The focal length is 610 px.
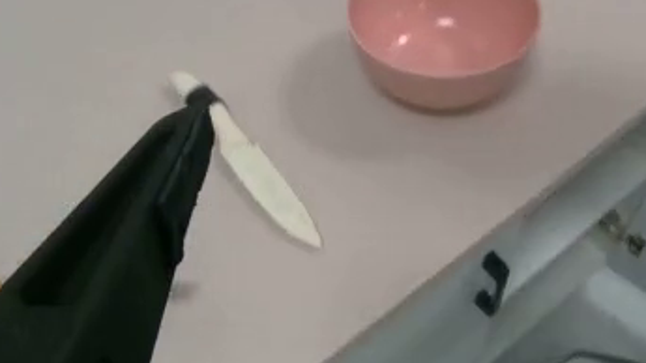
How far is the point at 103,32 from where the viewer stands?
0.584 m

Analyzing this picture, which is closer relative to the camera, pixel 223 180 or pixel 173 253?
pixel 173 253

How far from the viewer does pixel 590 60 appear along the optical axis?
0.493m

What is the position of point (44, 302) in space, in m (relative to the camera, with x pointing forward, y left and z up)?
(0.089, 0.037, -0.016)

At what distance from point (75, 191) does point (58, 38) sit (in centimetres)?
18.4

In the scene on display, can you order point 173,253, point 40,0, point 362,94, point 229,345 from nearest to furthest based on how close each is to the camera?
point 173,253 < point 229,345 < point 362,94 < point 40,0

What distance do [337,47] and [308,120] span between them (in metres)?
0.086

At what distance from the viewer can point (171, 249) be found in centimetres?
11.3

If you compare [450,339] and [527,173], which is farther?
[450,339]

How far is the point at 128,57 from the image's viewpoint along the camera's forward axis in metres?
0.561

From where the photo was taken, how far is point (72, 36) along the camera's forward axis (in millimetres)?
587

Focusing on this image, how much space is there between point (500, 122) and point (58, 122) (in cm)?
35.3

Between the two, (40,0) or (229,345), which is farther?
(40,0)

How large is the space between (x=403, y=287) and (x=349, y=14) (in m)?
0.207

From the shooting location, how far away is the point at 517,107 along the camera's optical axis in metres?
0.475

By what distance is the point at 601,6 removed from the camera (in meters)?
0.531

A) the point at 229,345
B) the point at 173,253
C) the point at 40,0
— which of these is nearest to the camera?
the point at 173,253

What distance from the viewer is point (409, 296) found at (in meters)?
0.395

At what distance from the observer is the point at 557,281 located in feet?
3.392

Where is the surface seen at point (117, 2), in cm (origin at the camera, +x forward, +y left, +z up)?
(60.9, 19.4, 17.1)

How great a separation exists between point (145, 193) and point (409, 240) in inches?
12.88

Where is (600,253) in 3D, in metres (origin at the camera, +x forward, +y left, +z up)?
(1.054, -0.494, -0.130)

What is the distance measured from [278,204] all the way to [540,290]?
0.725 meters
